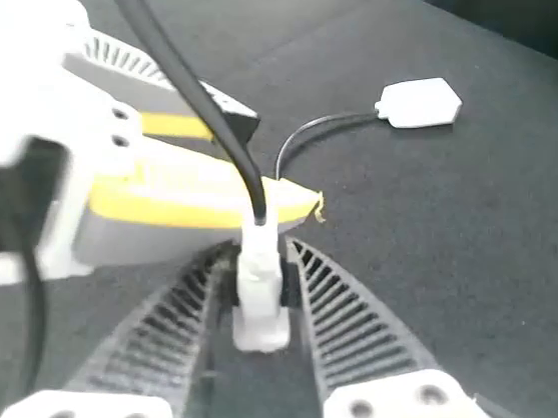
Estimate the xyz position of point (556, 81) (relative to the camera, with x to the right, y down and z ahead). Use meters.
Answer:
(0.229, -0.106, 0.369)

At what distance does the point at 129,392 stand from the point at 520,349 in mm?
200

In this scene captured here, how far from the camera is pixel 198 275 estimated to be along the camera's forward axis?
0.361 ft

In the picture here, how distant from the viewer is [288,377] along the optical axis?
20.5 centimetres

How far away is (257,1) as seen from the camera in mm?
426

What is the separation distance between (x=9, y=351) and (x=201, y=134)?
141mm

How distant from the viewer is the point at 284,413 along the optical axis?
0.642ft

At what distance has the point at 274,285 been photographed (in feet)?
0.375

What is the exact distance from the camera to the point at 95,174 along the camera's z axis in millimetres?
91

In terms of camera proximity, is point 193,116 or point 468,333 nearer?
point 193,116

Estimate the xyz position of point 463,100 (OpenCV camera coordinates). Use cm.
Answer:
(14.1, -8.3, 34.3)

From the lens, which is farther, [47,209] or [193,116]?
[193,116]

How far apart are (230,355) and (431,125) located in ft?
0.688

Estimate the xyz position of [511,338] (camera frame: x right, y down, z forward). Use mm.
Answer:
(113, 63, 222)

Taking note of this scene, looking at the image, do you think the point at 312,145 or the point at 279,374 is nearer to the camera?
the point at 279,374

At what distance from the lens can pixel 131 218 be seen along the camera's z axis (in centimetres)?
9.7

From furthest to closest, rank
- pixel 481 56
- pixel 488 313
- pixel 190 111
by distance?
pixel 481 56, pixel 488 313, pixel 190 111

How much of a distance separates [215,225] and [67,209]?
0.032 metres

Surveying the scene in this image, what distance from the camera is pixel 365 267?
0.796 feet

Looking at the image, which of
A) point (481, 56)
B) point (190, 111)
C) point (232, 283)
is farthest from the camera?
point (481, 56)

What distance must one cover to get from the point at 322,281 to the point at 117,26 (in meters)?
0.352

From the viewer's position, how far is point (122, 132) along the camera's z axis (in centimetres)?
9.7

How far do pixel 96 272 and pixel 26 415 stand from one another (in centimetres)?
16.7
